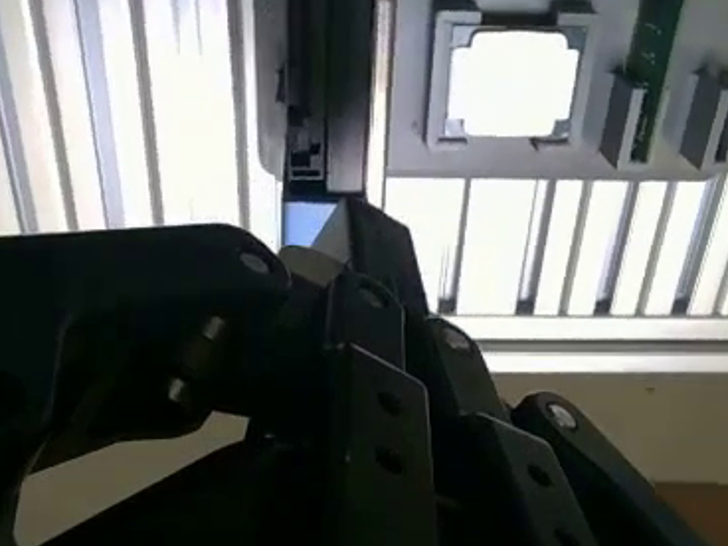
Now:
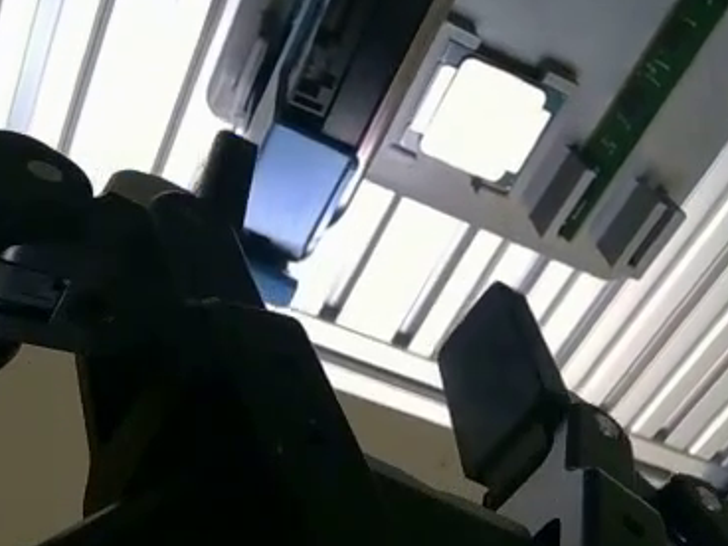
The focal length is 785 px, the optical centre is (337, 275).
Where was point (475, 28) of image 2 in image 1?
[474, 3]
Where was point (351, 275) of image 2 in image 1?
[454, 267]
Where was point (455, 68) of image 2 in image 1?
[468, 47]
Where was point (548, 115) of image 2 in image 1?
[577, 52]
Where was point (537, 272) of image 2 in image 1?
[631, 197]
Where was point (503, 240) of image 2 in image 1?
[584, 181]
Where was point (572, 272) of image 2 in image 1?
[667, 184]
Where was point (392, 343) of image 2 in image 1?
[518, 313]
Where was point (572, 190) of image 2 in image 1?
[628, 113]
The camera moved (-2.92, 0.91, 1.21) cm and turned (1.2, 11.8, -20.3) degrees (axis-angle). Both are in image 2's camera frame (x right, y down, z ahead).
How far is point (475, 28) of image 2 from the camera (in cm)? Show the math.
In image 1: (474, 3)
Lens distortion: small
Corrected for the turn = (474, 3) rotated by (-1.2, -11.8, 20.3) degrees = (394, 62)
Disparity in x = 394 - 475 = -81 px
Pixels from centre = 394 - 337 = 57 px
Depth = (focal length * move right - pixels from centre * move ahead) / disparity = (785 * (-2.92) - 57 * 1.21) / (-81) = (-2292.2 - 68.97) / (-81) = -2361.17 / (-81) = 29.2 cm
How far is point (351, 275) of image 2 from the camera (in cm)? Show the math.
In image 1: (454, 267)
Lens distortion: small
Corrected for the turn = (454, 267) rotated by (-1.2, -11.8, 20.3) degrees = (287, 296)
Disparity in x = 287 - 351 = -64 px
Pixels from centre = 287 - 337 = -50 px
Depth = (focal length * move right - pixels from centre * move ahead) / disparity = (785 * (-2.92) - (-50) * 1.21) / (-64) = (-2292.2 - (-60.5)) / (-64) = -2231.7 / (-64) = 34.9 cm
